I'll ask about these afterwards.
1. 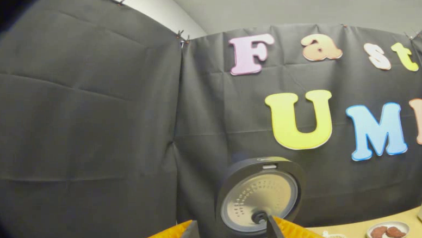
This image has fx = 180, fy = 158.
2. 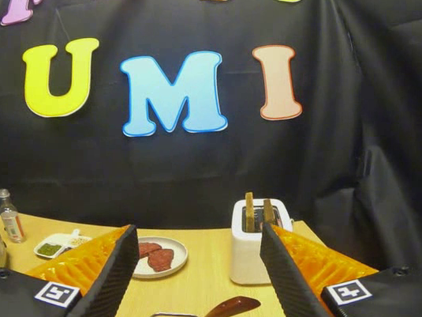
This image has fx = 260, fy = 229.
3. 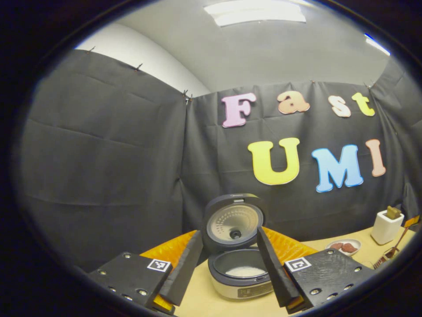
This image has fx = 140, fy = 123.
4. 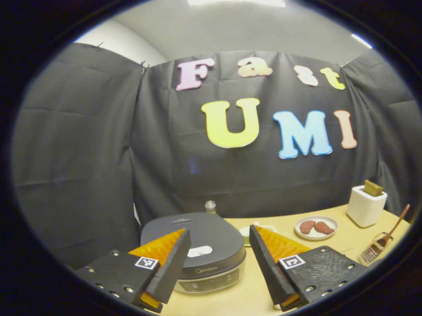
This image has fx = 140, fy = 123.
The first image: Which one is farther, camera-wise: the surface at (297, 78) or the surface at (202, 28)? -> The surface at (202, 28)
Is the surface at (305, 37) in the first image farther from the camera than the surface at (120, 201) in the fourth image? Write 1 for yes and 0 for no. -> 1
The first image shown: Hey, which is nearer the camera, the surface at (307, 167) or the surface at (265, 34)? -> The surface at (307, 167)
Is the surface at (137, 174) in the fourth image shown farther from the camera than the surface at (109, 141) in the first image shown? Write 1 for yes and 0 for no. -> 1
